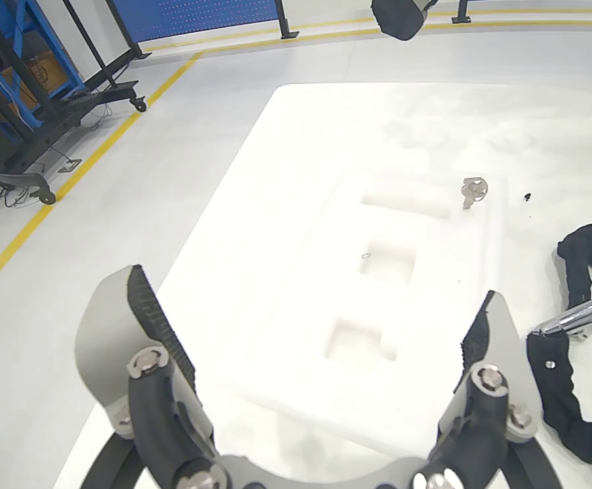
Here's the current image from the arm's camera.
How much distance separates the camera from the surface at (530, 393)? 0.071 meters
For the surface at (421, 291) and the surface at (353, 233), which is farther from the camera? the surface at (353, 233)
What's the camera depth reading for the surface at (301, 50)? 2.609 meters
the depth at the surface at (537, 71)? 1.798 meters
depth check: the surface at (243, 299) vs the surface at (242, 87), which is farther the surface at (242, 87)
